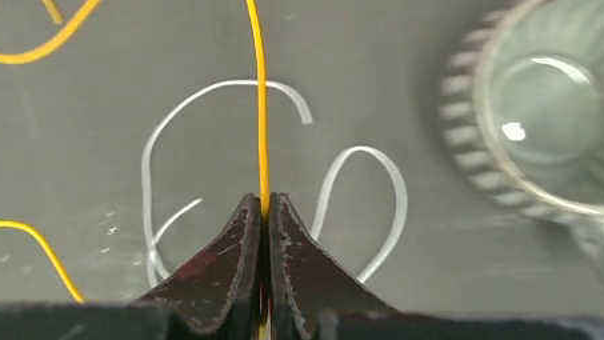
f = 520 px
How far to go forward till I'm level with the ribbed grey mug?
around 93 millimetres
State whether the ribbed grey mug appears left or right of the gripper.
right
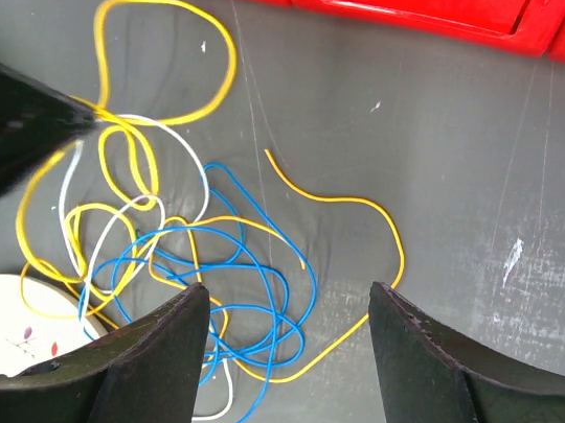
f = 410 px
How far to go forward till I'm level with the red bin at x=504, y=15?
around 98 millimetres
State whether the red bin at x=504, y=15 appears left or right of the gripper.
right
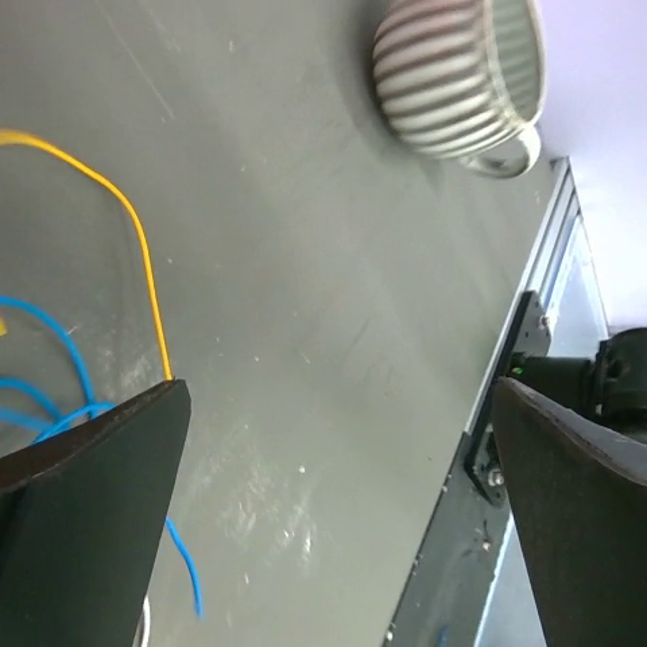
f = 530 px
How far to go forward till I'm level with the striped mug?
around 189 millimetres
State whether the striped mug appears left or right of the gripper.
right
